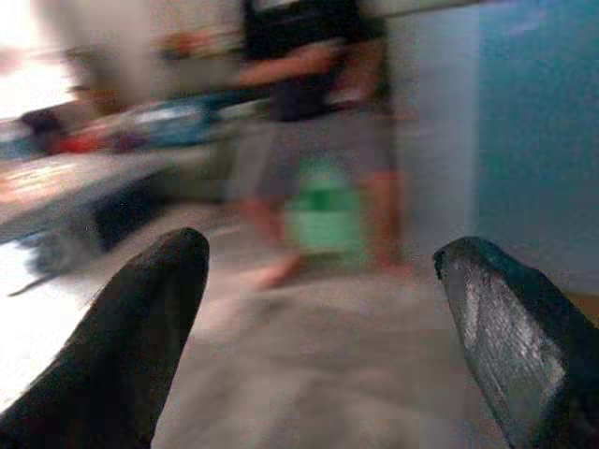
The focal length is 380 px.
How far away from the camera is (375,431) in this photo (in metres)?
0.91

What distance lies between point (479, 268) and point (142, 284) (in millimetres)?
69

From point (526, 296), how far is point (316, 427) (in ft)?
3.35

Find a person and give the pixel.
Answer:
(308, 112)

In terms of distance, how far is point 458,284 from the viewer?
0.09 meters

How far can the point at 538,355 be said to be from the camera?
2.55 inches

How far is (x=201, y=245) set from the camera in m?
0.10

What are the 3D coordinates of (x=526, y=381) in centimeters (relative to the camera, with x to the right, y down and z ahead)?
(4.1, 2.9, 6.7)

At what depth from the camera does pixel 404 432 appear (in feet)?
2.93

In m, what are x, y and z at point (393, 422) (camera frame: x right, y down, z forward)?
(0.233, 0.489, 0.917)

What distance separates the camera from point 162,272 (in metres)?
0.08

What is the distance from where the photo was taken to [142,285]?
73 millimetres

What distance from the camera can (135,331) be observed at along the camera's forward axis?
0.07 meters
